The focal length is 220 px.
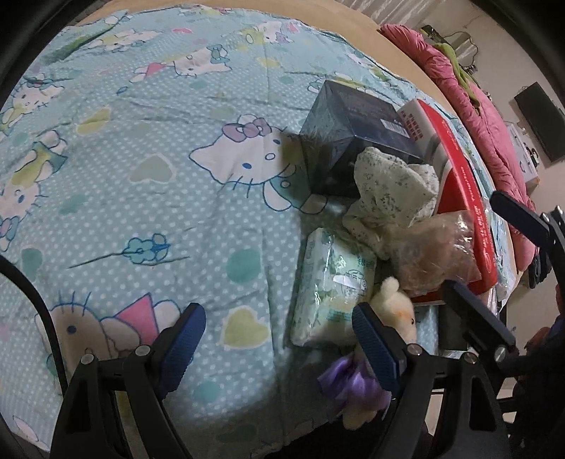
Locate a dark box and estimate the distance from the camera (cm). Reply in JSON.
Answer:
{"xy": [353, 141], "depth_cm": 11.8}

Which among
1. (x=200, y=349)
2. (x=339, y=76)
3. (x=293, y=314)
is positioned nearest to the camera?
(x=200, y=349)

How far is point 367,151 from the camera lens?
116 millimetres

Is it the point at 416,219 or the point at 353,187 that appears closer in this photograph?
the point at 416,219

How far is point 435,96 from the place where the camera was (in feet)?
1.542

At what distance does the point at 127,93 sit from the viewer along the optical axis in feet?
0.412

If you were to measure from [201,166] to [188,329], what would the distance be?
10.7 centimetres

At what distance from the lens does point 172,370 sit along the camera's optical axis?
69 mm

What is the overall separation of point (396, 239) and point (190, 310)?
0.130 meters

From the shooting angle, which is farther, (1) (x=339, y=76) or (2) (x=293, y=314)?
(1) (x=339, y=76)

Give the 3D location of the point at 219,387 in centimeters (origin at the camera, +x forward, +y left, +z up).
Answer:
(10.7, 3.7, -8.5)

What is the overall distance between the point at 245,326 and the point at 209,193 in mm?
88

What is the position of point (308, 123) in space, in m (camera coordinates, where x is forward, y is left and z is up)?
(0.173, -0.025, 0.112)

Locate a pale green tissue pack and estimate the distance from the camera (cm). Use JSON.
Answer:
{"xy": [331, 282], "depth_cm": 12.8}

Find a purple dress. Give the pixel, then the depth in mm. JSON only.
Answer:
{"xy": [354, 385], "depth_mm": 96}

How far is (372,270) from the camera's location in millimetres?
144

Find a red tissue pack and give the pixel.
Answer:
(466, 197)

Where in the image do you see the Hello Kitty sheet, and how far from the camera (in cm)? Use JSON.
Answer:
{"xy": [141, 176], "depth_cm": 11.8}

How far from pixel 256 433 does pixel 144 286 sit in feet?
0.404

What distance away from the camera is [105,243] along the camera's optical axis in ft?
0.326

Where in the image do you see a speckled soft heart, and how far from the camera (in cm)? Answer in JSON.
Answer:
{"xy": [392, 190], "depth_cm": 10.8}

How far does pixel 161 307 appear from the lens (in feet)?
0.349

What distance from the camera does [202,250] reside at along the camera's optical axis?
0.124m
